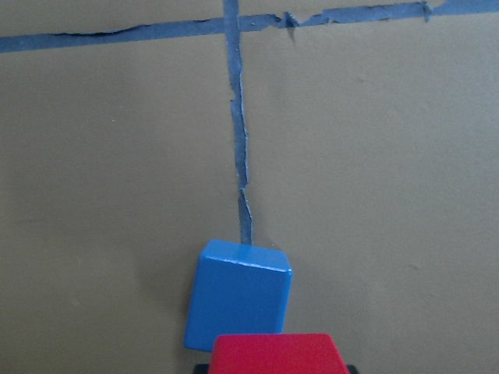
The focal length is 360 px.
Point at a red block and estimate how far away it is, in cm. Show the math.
Position in the image: (266, 354)
Endpoints: (213, 353), (339, 353)
Size in pixels = 339 - 213 = 126 px
Actual size ~ 4.9 cm
Depth = focal length * actual size / size in pixels = 360 * 4.9 / 126 = 14.0 cm
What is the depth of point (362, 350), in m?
0.24
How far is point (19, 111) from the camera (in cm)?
23.0
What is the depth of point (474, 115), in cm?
23.3
